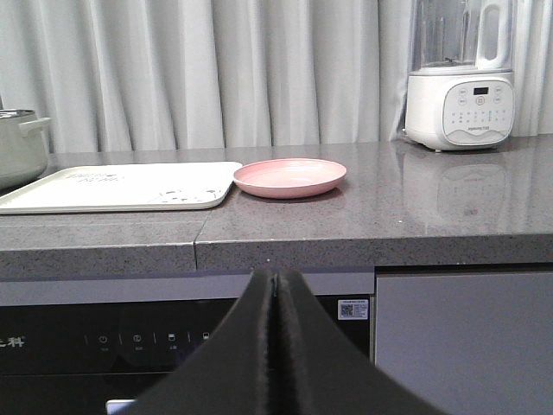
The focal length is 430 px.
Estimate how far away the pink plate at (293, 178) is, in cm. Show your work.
Physical size ≈ 19.2 cm
Edge pixels: (234, 178), (342, 178)
Size in pixels = 342 - 234 = 108 px
Depth = focal length · physical size / size in pixels = 430 · 19.2 / 108 = 76.4 cm
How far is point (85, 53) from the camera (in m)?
1.114
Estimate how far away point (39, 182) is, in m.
0.812
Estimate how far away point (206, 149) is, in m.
1.144
